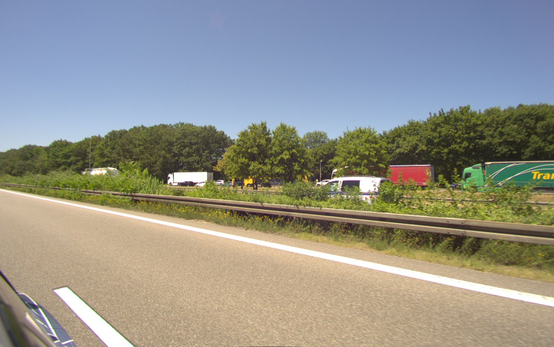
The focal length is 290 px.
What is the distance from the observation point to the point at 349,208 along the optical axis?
7.09m

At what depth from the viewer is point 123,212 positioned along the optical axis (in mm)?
11969

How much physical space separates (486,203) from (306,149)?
134 feet

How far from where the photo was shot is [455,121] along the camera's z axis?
50561 mm

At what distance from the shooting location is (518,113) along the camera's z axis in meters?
44.3

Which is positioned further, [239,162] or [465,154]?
[465,154]

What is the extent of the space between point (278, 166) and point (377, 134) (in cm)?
1408

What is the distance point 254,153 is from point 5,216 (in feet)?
103

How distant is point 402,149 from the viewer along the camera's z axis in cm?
5430

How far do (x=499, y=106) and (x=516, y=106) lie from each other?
2409mm

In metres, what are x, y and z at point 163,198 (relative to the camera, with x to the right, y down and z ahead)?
(-4.65, 1.06, 12.23)

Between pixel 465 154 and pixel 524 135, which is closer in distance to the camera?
pixel 524 135

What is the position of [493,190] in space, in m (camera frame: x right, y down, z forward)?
(4.62, 0.37, 6.02)

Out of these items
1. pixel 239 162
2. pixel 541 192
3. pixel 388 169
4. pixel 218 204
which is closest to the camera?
pixel 541 192

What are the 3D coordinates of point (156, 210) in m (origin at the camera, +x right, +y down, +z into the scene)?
(-4.76, 1.51, 11.83)

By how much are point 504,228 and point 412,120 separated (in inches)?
2307

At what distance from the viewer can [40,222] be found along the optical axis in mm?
9540

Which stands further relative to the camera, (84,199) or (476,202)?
(84,199)

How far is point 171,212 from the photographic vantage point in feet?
37.0

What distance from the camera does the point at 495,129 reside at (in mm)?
47310

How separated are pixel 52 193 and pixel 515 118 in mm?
60008

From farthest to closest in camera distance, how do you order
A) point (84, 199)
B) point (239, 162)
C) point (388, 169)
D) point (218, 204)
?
1. point (239, 162)
2. point (388, 169)
3. point (84, 199)
4. point (218, 204)

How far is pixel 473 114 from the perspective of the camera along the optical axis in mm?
49653
